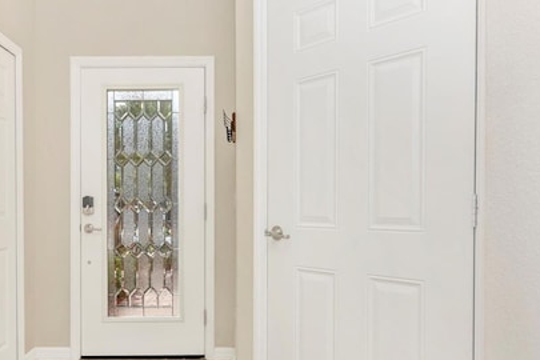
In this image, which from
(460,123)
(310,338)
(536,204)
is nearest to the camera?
(536,204)

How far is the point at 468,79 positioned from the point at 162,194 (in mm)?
2074

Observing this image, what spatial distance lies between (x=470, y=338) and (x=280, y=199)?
2.91ft

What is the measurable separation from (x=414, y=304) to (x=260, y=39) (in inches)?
49.8

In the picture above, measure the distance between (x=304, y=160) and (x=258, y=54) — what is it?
21.0 inches

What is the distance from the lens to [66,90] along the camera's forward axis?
2.90 metres

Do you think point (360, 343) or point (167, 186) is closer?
point (360, 343)

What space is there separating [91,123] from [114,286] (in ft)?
3.55

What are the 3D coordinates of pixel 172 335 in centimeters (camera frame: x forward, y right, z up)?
(287, -64, -103)

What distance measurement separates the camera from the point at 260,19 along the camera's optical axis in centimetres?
197

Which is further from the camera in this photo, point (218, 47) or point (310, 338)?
point (218, 47)

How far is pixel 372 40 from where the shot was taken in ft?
5.27

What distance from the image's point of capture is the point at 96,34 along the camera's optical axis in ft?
9.57

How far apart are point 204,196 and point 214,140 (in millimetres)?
373

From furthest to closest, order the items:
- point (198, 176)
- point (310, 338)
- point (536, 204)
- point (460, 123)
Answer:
point (198, 176) > point (310, 338) > point (460, 123) > point (536, 204)

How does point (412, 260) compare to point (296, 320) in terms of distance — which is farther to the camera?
point (296, 320)

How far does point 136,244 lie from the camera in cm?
290

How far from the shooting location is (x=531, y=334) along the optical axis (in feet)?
3.77

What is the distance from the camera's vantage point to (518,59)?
122 centimetres

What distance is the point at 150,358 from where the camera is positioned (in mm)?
2857

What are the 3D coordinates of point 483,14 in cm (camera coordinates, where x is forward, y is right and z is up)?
(134, 64, 50)

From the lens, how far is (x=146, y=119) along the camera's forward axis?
9.59ft

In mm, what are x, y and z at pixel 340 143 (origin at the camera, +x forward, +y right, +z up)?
(1692, 271, 139)
